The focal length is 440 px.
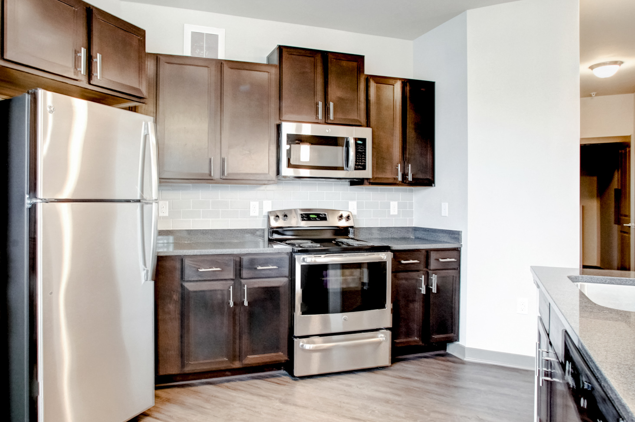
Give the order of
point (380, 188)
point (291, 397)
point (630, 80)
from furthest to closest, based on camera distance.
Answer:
point (630, 80), point (380, 188), point (291, 397)

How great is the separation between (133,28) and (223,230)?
1551 millimetres

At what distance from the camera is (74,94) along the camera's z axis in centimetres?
257

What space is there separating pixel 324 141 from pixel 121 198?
5.64 feet

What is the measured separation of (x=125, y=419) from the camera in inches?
88.1

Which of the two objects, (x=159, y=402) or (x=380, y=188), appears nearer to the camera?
(x=159, y=402)

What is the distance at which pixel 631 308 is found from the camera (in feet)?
6.16

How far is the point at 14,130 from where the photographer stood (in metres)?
1.86

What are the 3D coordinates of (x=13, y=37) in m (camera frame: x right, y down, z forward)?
(-1.40, -0.80, 1.97)

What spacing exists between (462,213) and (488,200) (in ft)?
0.72

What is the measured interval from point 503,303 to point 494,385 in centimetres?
68

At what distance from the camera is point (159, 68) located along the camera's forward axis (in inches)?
120

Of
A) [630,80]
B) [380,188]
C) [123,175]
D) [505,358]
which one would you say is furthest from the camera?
[630,80]

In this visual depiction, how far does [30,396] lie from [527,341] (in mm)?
3247

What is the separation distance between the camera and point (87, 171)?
2.02 metres

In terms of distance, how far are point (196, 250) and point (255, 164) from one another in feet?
2.78

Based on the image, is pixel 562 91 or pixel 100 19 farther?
pixel 562 91

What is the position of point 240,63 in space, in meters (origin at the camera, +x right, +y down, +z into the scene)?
(-0.58, -1.09, 3.28)

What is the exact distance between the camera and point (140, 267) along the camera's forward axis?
2.33 meters

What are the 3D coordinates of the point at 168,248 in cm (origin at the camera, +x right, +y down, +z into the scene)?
(-103, 26, 297)

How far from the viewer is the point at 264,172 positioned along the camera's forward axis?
132 inches

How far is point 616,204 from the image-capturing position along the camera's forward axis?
23.3 ft

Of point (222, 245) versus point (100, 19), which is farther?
point (222, 245)
